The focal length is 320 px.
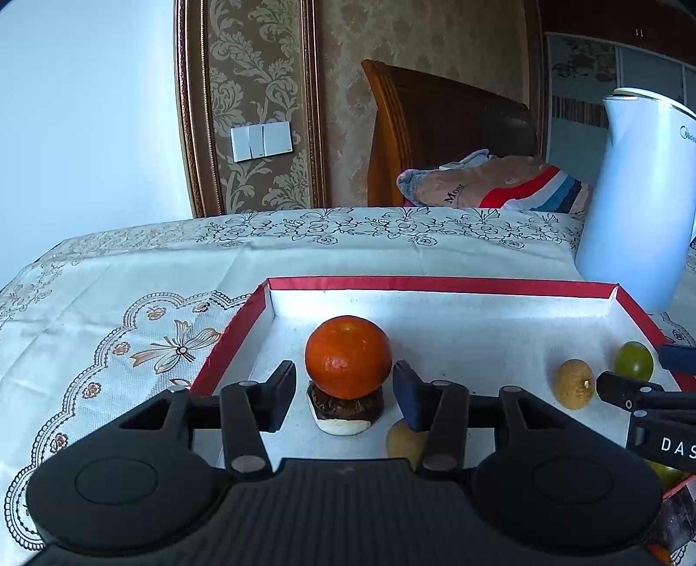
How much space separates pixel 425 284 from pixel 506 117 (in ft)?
6.469

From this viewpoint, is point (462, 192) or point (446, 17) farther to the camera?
point (446, 17)

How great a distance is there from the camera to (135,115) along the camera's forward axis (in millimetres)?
572

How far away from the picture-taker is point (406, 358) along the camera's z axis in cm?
21.7

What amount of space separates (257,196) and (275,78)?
0.336 m

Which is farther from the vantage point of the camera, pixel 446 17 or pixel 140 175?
pixel 446 17

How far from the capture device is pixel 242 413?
81 mm

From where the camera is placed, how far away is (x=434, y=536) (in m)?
0.040

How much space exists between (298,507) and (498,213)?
540 millimetres

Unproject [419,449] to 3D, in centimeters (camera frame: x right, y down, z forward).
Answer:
(3.4, 7.4, 13.5)

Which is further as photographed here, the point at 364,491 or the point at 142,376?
the point at 142,376

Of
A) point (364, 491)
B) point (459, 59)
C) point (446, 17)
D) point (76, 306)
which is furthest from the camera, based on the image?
point (459, 59)

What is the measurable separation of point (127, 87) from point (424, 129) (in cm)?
100.7

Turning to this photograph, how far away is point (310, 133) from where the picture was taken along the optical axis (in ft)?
2.880

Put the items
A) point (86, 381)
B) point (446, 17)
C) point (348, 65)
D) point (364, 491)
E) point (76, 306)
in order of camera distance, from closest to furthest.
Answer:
point (364, 491), point (86, 381), point (76, 306), point (348, 65), point (446, 17)

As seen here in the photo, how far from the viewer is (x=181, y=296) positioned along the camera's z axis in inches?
11.83

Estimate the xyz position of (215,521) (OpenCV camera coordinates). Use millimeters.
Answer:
(-22, 39, 41)

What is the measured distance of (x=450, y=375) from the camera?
201mm

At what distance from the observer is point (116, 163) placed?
601 mm

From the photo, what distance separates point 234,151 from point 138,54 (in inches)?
14.90

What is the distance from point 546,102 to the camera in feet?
7.951

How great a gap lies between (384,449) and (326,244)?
276 mm

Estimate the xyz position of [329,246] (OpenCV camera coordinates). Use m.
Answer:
(-0.017, -0.052, 0.385)
